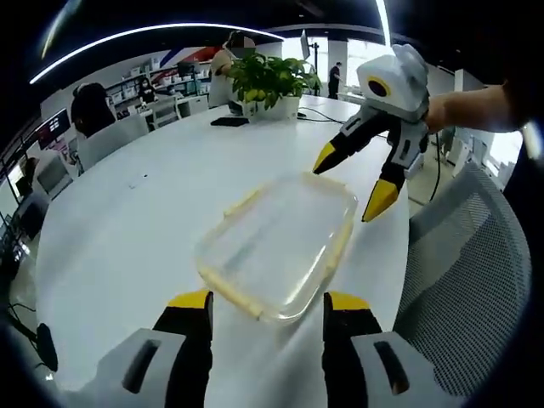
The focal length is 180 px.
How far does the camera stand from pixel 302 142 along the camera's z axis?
1.656 ft

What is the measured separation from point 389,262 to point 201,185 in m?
0.357

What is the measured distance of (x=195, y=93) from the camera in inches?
133.12

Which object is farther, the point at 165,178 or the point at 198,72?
the point at 198,72

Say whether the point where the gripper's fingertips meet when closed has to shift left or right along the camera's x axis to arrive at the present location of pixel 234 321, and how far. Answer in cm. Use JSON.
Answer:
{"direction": "left", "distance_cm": 3.4}

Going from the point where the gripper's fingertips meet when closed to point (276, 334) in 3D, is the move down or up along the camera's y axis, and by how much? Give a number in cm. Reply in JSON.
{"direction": "down", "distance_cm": 7.4}

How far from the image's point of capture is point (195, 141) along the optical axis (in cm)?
55.7

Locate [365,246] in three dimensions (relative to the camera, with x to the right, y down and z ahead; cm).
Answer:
(13.6, 5.1, 22.7)

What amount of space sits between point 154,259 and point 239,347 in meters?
0.167

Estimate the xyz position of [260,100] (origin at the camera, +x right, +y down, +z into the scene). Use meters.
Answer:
(-0.035, -0.438, 0.623)

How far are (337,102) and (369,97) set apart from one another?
4.918 feet

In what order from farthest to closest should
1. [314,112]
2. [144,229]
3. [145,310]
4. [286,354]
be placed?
[314,112], [144,229], [145,310], [286,354]

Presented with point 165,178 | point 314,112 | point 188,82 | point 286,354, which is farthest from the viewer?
point 188,82

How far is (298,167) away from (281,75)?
0.459 meters

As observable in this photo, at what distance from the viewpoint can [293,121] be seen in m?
0.699

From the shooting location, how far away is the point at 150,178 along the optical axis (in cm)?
38.5

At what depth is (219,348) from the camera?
0.445 ft

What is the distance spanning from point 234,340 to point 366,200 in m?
0.308

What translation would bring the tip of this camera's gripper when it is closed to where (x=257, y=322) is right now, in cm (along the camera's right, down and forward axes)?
(-0.9, 6.5, 3.6)

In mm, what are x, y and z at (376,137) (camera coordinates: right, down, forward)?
(440, -298, 595)

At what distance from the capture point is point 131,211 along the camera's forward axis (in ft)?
0.957

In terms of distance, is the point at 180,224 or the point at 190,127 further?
the point at 190,127

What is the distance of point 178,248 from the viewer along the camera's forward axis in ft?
0.753

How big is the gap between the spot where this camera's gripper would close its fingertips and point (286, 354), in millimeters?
92

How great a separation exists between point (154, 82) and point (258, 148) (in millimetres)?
5592

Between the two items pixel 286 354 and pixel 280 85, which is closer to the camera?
pixel 286 354

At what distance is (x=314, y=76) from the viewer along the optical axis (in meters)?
0.581
